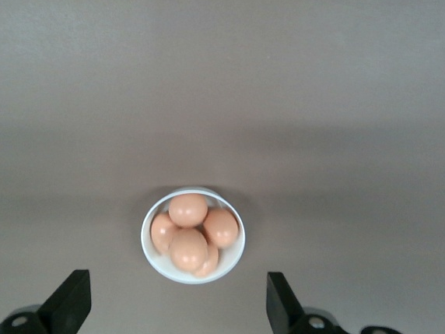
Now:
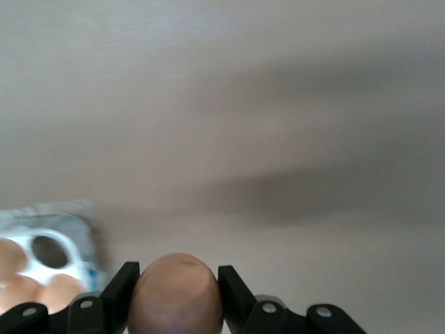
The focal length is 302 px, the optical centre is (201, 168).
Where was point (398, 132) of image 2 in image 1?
[64, 145]
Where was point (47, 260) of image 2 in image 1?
out of view
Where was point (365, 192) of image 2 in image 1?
[50, 183]
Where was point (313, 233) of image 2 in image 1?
[20, 210]
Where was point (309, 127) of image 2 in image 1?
[8, 133]
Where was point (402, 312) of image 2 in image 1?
[90, 277]
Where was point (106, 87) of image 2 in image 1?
out of view
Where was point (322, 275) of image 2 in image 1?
[31, 243]
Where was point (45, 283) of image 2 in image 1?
out of view
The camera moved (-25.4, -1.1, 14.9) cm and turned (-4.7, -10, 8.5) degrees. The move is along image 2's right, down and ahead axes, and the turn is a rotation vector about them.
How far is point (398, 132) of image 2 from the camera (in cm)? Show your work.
Same point in image 1: (64, 145)
Lens distortion: small
With the camera's turn undone = (64, 145) rotated by (4.7, 10, -8.5) degrees = (119, 138)
Shift in x = 119 - 398 = -279 px
Pixels from centre = 119 - 201 = -82 px
Depth = (focal length × move right - pixels from centre × move ahead) / shift = (302 × (-25.4) - (-82) × 14.9) / (-279) = (-7670.8 - (-1221.8)) / (-279) = -6449 / (-279) = 23.1 cm
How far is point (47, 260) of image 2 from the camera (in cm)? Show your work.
Same point in image 1: out of view, so can't triangulate
Estimated depth ≈ 28.4 cm
